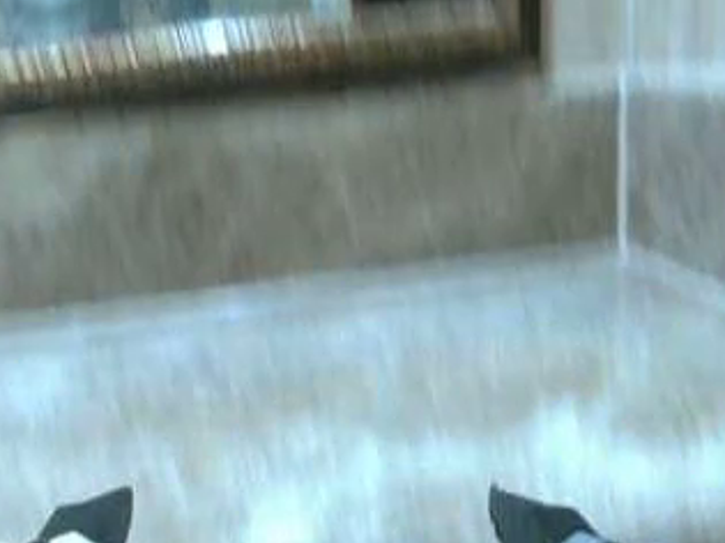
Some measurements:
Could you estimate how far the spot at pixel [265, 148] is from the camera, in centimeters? 66.1 centimeters
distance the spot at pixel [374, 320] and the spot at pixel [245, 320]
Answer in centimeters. 10.4 centimeters
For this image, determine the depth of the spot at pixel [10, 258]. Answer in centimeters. 62.8 centimeters
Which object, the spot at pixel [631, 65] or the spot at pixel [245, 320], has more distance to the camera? the spot at pixel [631, 65]
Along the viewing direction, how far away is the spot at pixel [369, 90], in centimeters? 67.4 centimeters
